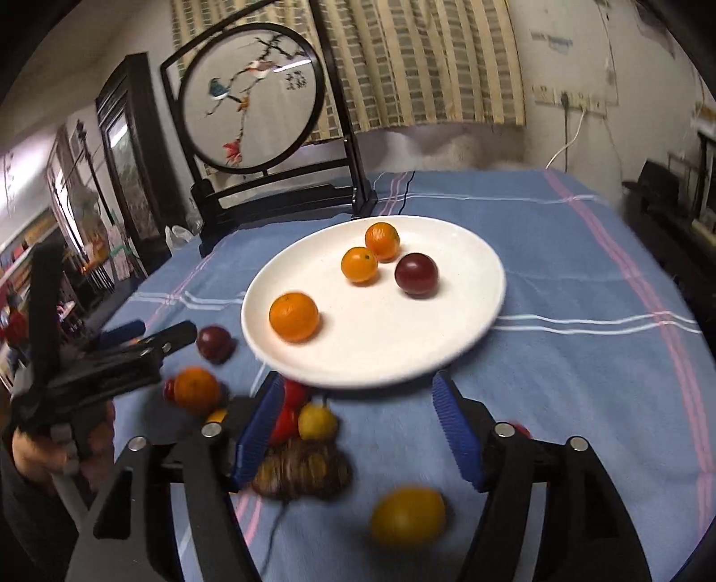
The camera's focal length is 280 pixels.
Range to the round embroidered bird screen near (x=251, y=99)? Roughly 0.348 metres.
Estimate how far from the lens the white plate near (x=475, y=278) is. 0.249 metres or so.
What's the camera's distance to the dark red plum near (x=416, y=274)? Looks like 0.239 metres.
Seen from the camera, which is farther off, the point at (x=558, y=115) or the yellow fruit near (x=407, y=515)? The point at (x=558, y=115) is further away.
How much more distant than the point at (x=294, y=378) is the point at (x=174, y=365)? Just about 0.081 metres.
Is the point at (x=337, y=252) located more distant from the camera compared to the point at (x=181, y=204)? Write 1 for yes and 0 for no. 0
